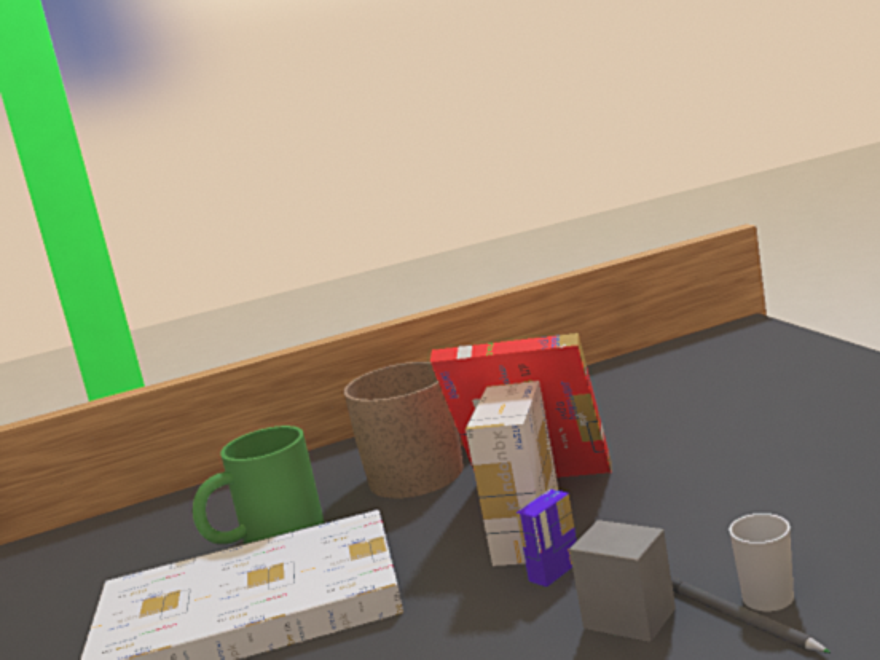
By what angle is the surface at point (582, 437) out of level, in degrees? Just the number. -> 63
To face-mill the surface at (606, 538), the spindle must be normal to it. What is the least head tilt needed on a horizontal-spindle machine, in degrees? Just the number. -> 90
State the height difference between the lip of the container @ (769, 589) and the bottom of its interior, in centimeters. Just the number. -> 5
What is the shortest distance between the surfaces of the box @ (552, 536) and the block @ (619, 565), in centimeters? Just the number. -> 5
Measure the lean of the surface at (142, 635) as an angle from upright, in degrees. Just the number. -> 90
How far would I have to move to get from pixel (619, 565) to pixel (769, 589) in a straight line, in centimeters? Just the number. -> 9
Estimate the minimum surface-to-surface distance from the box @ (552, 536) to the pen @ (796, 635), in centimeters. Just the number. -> 7
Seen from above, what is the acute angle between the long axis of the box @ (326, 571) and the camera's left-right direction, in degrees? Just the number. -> 9
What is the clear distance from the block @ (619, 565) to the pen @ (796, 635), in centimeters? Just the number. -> 1
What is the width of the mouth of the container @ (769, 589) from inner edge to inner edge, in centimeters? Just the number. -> 3
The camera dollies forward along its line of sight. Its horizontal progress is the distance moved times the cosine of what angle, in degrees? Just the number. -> 16
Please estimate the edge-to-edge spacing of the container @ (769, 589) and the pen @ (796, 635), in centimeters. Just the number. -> 1
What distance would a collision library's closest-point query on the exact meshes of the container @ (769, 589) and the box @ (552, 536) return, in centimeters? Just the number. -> 12
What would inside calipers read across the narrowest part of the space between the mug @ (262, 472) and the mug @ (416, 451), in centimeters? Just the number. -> 5
